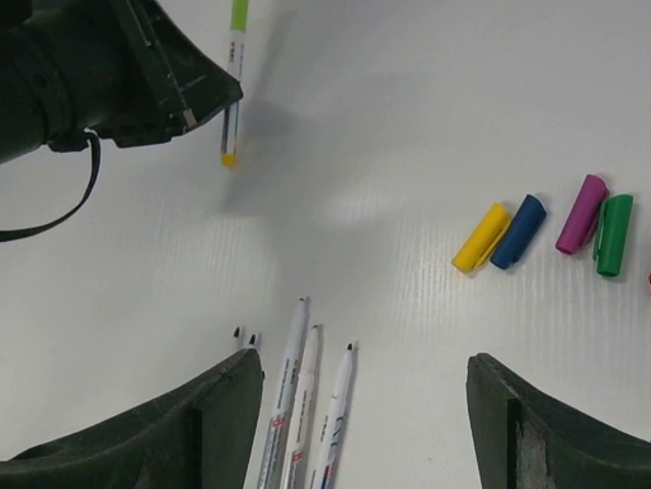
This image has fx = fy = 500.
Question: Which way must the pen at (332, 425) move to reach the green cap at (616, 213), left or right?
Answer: right

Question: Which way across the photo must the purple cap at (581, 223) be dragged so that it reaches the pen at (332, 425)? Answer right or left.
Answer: left

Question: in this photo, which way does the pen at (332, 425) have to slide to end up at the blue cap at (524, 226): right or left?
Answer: right

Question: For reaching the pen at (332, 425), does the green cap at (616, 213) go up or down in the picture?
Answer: down

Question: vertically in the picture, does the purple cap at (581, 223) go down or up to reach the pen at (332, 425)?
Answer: down

